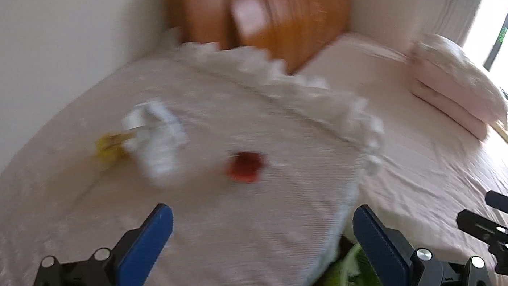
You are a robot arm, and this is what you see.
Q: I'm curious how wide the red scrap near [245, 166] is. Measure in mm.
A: 41 mm.
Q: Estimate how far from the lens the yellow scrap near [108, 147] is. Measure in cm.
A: 26.1 cm.
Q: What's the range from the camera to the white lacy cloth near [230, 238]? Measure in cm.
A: 23.4 cm.
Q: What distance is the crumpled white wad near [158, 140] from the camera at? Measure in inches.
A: 10.0 in.
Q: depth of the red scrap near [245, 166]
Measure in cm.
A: 26.4 cm.
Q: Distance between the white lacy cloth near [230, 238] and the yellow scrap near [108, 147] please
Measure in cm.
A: 21.0 cm.
